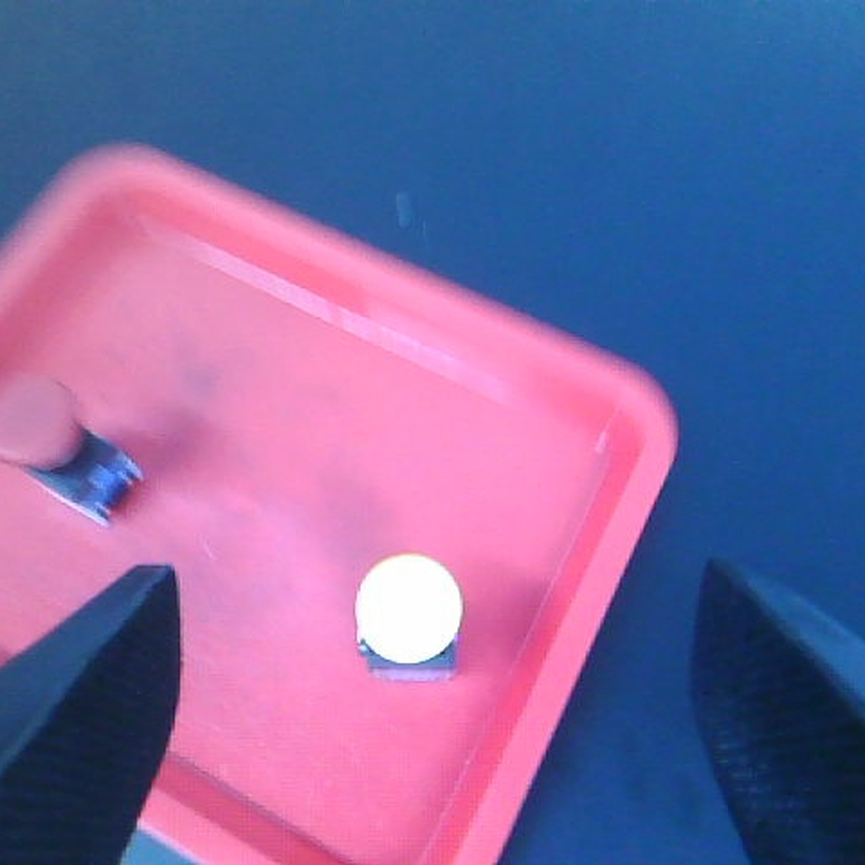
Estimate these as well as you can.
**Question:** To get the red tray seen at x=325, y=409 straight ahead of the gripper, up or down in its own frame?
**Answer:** Down

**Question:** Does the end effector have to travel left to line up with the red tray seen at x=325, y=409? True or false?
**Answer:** True

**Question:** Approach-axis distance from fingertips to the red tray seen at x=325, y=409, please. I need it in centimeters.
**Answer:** Roughly 32.6 cm

